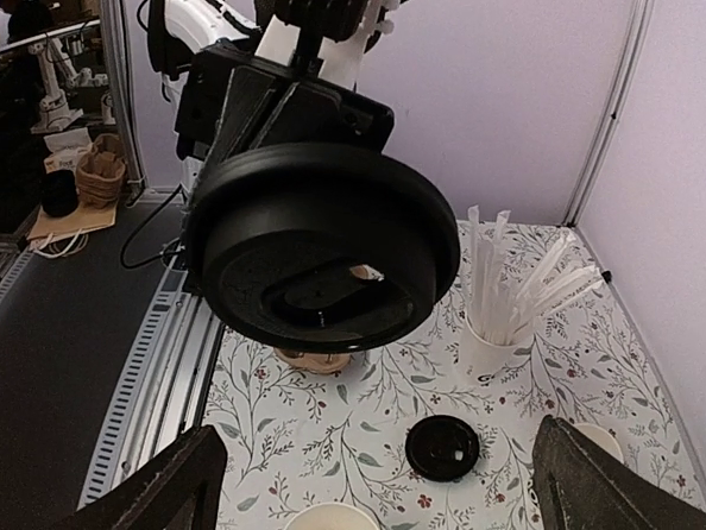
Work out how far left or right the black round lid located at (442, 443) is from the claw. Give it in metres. 0.087 metres right
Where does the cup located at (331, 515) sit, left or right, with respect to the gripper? left
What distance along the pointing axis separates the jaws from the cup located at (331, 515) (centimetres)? 10.9 centimetres
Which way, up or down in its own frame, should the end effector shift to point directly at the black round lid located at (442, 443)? down
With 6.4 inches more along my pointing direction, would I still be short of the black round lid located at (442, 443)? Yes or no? yes
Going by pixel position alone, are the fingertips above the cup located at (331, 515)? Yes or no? yes
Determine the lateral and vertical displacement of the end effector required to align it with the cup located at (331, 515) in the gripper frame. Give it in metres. 0.037 metres left; 0.262 metres down
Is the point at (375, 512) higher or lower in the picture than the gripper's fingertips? lower
